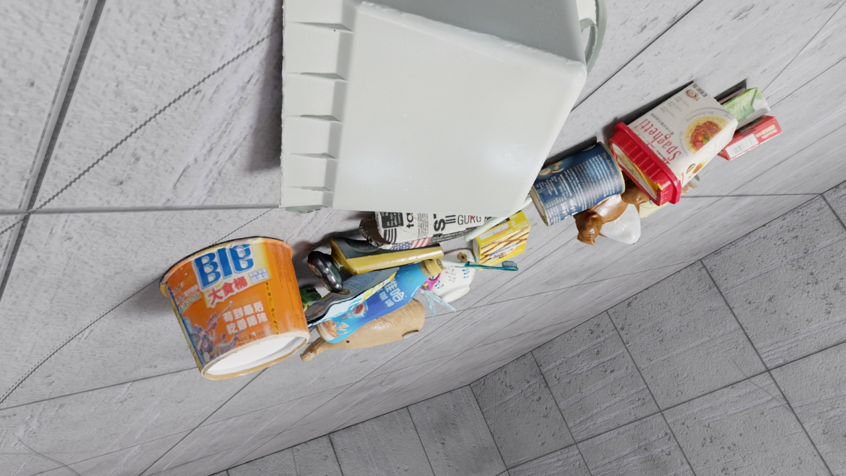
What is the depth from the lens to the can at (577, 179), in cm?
80.6
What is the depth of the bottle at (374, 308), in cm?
92.9
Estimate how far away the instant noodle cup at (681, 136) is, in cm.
78.0
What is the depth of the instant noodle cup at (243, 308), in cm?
67.8
